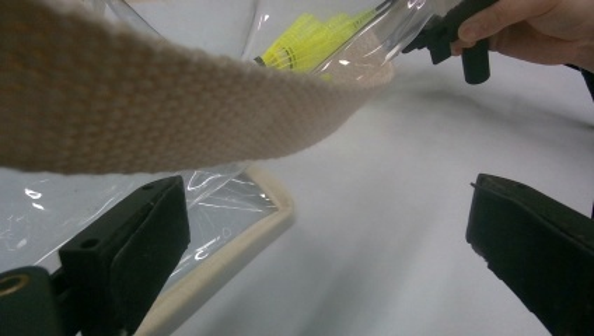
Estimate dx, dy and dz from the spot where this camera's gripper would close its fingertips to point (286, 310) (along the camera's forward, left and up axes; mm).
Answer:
(30, 15, -60)

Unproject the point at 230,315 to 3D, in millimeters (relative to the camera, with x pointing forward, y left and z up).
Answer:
(137, 30, -67)

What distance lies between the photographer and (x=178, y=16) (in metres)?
0.355

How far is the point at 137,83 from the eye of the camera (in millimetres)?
35

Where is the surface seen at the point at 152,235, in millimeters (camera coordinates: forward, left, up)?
(71, 34, -16)

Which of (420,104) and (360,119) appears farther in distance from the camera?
(420,104)

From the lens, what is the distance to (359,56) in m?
0.117

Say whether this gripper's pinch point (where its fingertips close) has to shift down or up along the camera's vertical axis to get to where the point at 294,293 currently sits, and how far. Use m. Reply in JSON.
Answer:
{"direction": "down", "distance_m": 0.055}

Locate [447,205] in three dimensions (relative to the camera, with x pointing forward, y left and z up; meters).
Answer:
(0.213, -0.105, -0.026)

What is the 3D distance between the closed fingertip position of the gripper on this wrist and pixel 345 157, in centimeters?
11.9

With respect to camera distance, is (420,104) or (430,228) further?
(420,104)

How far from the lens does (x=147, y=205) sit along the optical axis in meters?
0.071

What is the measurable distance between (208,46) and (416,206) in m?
0.257

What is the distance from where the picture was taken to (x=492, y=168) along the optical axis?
0.252m

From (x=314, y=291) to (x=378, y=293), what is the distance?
0.113 feet

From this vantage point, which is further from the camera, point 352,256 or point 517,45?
point 517,45

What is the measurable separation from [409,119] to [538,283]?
229 millimetres

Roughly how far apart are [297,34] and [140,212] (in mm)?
237

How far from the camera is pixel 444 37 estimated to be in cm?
27.4

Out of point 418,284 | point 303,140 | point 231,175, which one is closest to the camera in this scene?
point 303,140

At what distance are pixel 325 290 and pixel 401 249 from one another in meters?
0.055

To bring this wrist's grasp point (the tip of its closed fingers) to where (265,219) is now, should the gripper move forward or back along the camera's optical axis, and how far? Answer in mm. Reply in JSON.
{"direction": "forward", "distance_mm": 55}

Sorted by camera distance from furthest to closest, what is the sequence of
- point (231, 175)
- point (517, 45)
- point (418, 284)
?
1. point (517, 45)
2. point (231, 175)
3. point (418, 284)

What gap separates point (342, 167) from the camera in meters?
0.220

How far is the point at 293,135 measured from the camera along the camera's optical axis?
2.65 inches

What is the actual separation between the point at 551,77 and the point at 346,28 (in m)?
0.352

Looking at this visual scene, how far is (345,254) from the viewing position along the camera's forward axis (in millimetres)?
171
